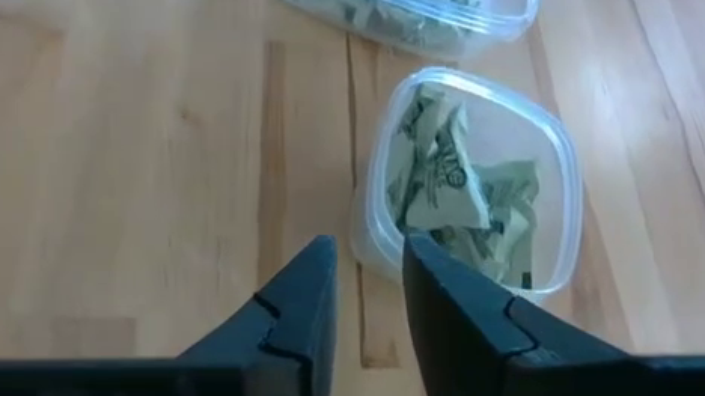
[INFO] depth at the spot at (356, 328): 0.207 meters
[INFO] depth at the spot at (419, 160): 0.202 meters
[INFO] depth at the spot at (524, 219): 0.191 meters
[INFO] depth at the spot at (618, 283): 0.262 meters
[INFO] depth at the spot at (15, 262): 0.173 meters
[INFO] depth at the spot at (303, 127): 0.231 meters
